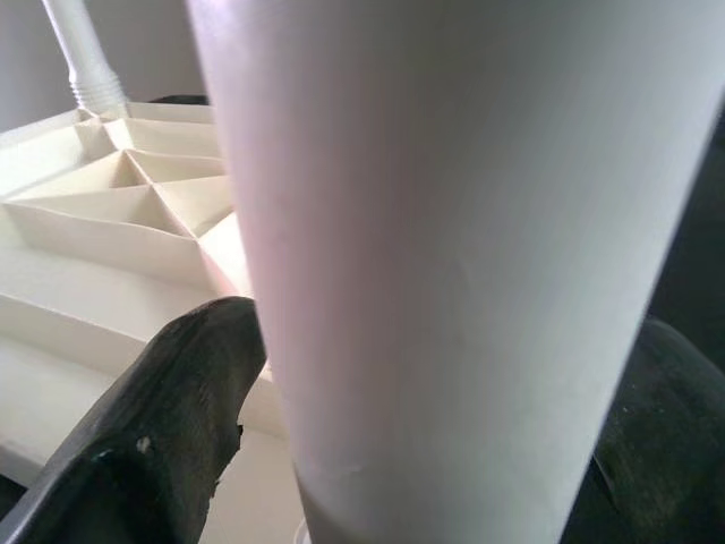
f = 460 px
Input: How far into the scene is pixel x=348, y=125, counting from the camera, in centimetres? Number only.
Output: 4.8
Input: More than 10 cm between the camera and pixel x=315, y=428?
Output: no
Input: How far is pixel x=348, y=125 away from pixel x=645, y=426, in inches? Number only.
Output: 2.3
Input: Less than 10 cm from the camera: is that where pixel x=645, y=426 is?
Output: yes
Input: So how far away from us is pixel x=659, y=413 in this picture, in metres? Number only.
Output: 0.064
